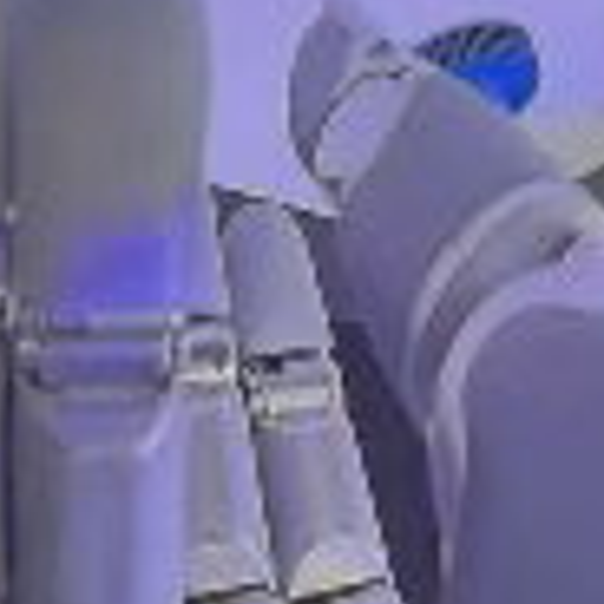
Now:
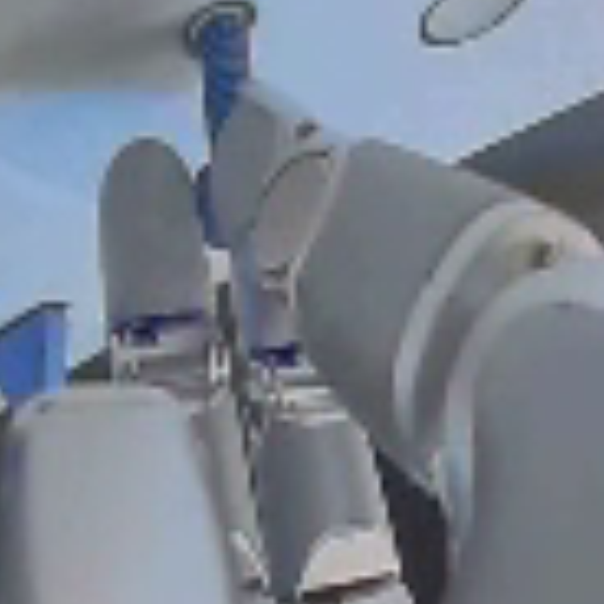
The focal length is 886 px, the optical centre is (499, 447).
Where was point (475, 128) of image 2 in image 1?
out of view
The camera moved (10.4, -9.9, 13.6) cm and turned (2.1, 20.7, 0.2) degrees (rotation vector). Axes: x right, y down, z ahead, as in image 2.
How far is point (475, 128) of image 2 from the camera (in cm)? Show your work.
In image 1: out of view, so can't triangulate
Depth ≈ 24.1 cm
